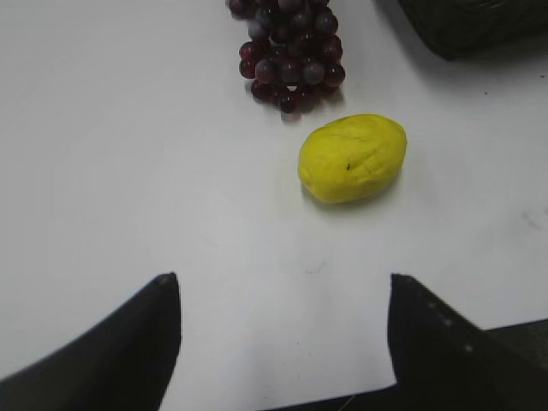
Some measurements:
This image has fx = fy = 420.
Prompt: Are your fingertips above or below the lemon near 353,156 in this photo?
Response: The fingertips appear below the lemon near 353,156 in the photo.

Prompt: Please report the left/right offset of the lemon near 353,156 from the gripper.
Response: Around 4.6 cm to the right.

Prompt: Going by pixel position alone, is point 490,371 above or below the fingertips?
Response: Point 490,371 appears below the fingertips in the photo.

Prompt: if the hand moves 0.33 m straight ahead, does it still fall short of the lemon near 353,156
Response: No.

